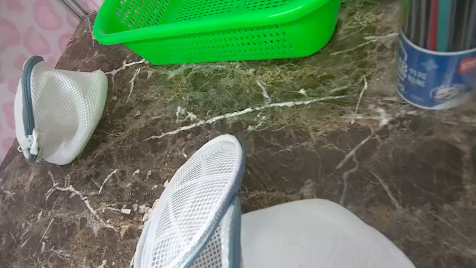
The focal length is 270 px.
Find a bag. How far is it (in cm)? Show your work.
Pixel: (59, 103)
Edges: (46, 160), (67, 70)
Size in the image = √((67 − 46)² + (160 − 70)²) = 92 px
True size ≈ 14.2 cm
Distance from the camera = focal length × true size / size in the image = 270 × 14.2 / 92 = 41.7 cm
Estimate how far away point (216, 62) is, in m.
0.40
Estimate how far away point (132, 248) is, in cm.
32.6
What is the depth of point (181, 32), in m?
0.29
